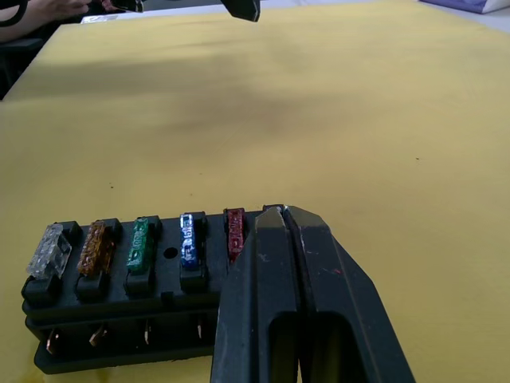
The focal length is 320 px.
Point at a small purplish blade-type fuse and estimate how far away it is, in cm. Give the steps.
Location: (49, 262)
Edges: (41, 278), (63, 233)
Apparent span = sqrt((63 - 41)^2 + (278 - 233)^2) = 50 px
Physical span ≈ 1.8 cm
Depth = focal length * physical span / apparent span = 320 * 1.8 / 50 = 11.5 cm
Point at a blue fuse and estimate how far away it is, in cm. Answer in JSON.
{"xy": [188, 249], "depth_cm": 10.9}
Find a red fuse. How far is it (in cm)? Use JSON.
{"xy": [236, 215], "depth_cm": 12.2}
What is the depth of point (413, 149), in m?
0.18
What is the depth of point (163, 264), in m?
0.11
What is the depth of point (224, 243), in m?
0.12
